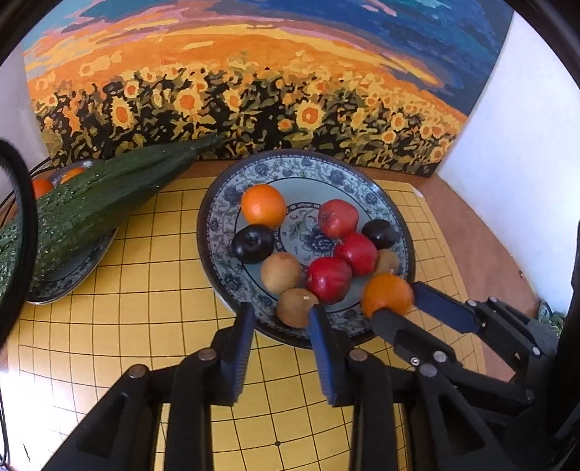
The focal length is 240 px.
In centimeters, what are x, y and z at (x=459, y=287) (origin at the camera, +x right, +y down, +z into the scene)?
(18.7, 5.4, 20.4)

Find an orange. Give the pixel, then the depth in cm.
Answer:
(388, 295), 12.8 cm

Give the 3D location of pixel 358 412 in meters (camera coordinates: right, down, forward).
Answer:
(0.020, 0.050, 0.051)

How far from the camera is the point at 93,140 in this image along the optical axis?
15.1 cm

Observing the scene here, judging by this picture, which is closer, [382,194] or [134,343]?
[134,343]

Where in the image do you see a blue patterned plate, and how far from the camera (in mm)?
(221, 218), 168 mm

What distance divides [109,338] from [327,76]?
26.6cm

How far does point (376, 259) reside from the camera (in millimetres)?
157

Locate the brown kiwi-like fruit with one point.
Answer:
(296,307)

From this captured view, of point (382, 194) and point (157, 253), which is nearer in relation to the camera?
point (157, 253)

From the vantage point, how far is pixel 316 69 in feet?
0.534

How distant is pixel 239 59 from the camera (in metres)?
0.144

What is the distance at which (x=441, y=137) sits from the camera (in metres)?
0.244

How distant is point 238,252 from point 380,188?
0.151 meters

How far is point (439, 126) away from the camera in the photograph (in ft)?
0.750

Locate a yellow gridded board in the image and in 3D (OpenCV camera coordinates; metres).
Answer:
(144, 264), at (-0.105, 0.020, 0.146)

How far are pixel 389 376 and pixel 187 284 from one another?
0.134 metres

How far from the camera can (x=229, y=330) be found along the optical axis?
9.2 cm

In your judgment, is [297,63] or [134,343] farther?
[297,63]

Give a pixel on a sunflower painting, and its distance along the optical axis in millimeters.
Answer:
(252, 96), 174 millimeters

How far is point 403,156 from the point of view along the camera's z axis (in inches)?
10.41

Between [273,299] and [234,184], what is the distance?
9.7 cm

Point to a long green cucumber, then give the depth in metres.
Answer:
(95, 203), 0.111 metres
